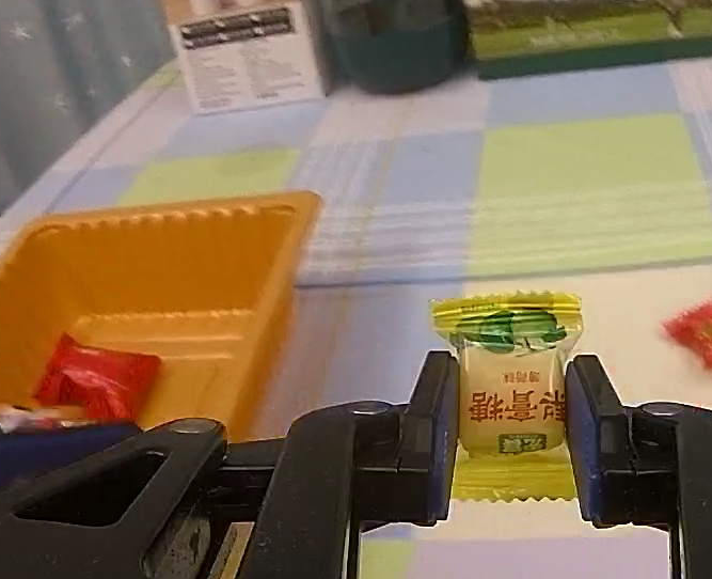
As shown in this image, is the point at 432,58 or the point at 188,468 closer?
the point at 188,468

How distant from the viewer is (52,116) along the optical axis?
3.601 ft

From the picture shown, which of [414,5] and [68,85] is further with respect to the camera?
[68,85]

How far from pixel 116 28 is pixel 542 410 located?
99.6 centimetres

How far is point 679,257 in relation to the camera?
1.391 ft

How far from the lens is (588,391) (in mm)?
118

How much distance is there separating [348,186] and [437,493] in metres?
0.493

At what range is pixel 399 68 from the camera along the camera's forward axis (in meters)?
0.666

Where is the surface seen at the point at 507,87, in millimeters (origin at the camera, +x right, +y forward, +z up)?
(126, 649, 170)

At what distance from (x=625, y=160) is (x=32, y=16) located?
84.3cm

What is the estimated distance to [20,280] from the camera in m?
0.488

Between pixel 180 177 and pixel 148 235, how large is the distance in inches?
7.19

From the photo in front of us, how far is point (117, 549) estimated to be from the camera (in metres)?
0.070

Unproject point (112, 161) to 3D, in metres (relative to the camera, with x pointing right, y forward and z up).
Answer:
(-0.230, 0.718, 0.112)

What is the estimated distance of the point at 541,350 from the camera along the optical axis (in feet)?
0.478

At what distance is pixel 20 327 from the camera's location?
1.574ft

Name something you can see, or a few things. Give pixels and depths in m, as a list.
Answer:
- red wrappers [96, 369]: 0.434 m
- yellow-and-green wrapped candy [511, 376]: 0.144 m
- orange plastic tray [259, 224]: 0.463 m

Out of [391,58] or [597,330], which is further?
[391,58]
